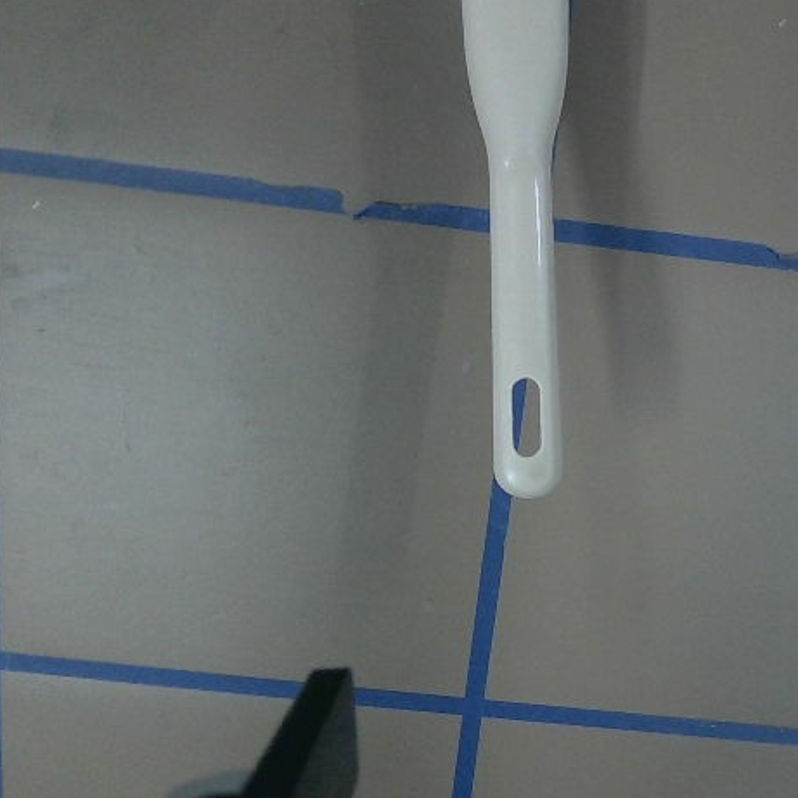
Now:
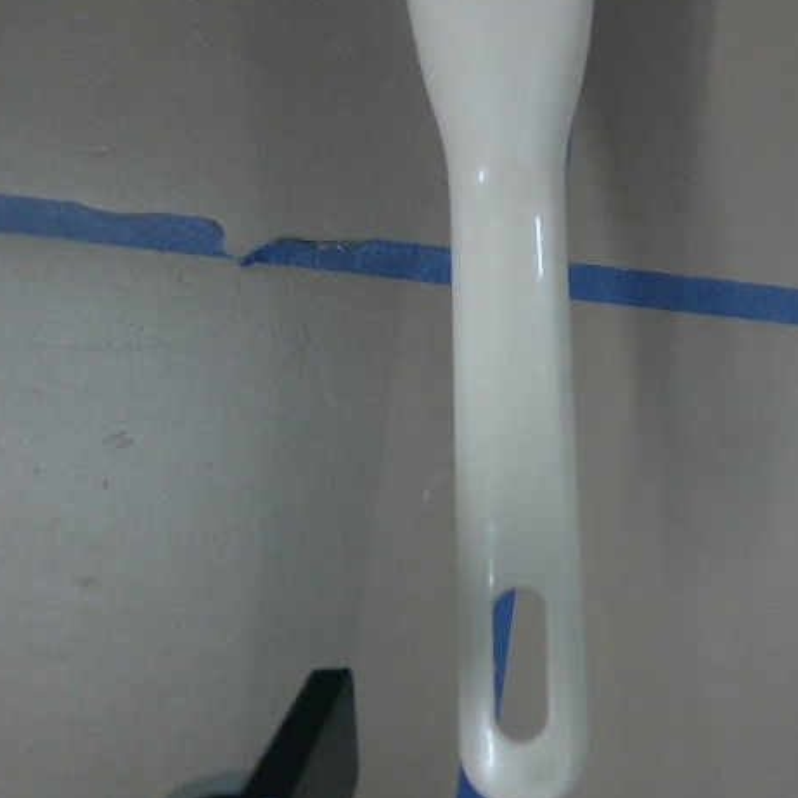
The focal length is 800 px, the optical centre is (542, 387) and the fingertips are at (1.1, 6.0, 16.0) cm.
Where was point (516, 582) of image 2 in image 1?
[525, 375]
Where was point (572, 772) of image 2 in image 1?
[553, 474]
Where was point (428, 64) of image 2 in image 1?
[475, 88]
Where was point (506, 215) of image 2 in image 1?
[520, 189]
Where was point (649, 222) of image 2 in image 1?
[604, 191]
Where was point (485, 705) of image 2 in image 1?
[508, 441]
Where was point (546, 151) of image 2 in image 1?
[542, 146]
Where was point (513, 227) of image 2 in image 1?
[523, 196]
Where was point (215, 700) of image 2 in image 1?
[326, 502]
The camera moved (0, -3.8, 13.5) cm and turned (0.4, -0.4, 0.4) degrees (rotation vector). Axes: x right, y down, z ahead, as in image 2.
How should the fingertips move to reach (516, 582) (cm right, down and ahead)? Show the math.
In image 1: (525, 375)
Lens distortion: small
Without the rotation = (525, 375) rotated by (-0.4, 0.4, -0.4) degrees = (531, 381)
Parallax in y = 381 - 582 = -201 px
Pixels from centre = 381 - 387 = -6 px
Depth = (focal length * move down - pixels from centre * move ahead) / parallax = (800 * (-3.8) - (-6) * 13.5) / (-201) = (-3040 - (-81)) / (-201) = -2959 / (-201) = 14.7 cm
Right of the camera = (x - centre x) * depth / focal length = (516 - 542) * 14.7 / 800 = -0.5 cm
Down from the camera = (y - centre y) * depth / focal length = (582 - 387) * 14.7 / 800 = 3.6 cm
From the fingertips = (right, down, depth) - fingertips = (-0.5, 3.6, 14.7) - (1.1, 6.0, 16.0) = (-1.6, -2.4, -1.3) cm
Between the fingers? no
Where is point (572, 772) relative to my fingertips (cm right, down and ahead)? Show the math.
In image 1: (553, 474)
Lens distortion: small
Without the rotation = (553, 474) rotated by (-0.4, 0.4, -0.4) degrees = (559, 480)
Parallax in y = 480 - 772 = -292 px
Pixels from centre = 480 - 387 = 93 px
Depth = (focal length * move down - pixels from centre * move ahead) / parallax = (800 * (-3.8) - 93 * 13.5) / (-292) = (-3040 - 1255.5) / (-292) = -4295.5 / (-292) = 14.7 cm
Right of the camera = (x - centre x) * depth / focal length = (572 - 542) * 14.7 / 800 = 0.6 cm
Down from the camera = (y - centre y) * depth / focal length = (772 - 387) * 14.7 / 800 = 7.1 cm
From the fingertips = (right, down, depth) - fingertips = (0.6, 7.1, 14.7) - (1.1, 6.0, 16.0) = (-0.5, 1.1, -1.3) cm
Between the fingers? yes
